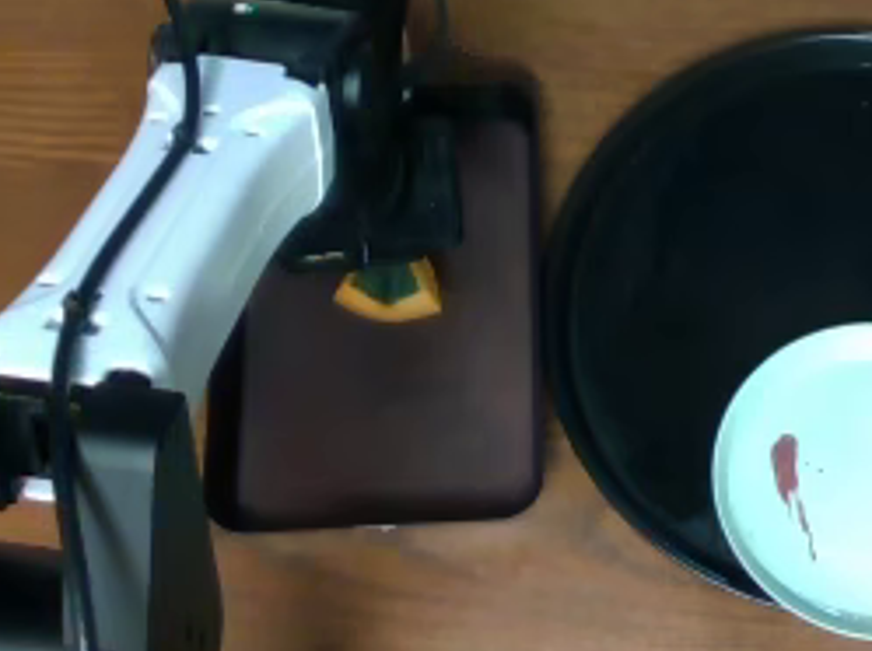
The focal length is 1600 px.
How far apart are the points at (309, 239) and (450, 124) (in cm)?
9.1
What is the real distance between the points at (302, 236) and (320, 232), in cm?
0.9
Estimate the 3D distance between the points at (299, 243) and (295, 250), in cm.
0.4
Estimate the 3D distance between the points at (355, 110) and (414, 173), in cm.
16.8
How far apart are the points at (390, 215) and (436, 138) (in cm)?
5.1
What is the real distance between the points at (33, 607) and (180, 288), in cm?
10.6
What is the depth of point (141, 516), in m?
0.451
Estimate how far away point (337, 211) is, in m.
0.754
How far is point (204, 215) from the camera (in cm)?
53.8
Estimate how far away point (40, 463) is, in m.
0.491
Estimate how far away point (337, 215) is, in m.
0.754
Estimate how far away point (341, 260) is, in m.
0.813
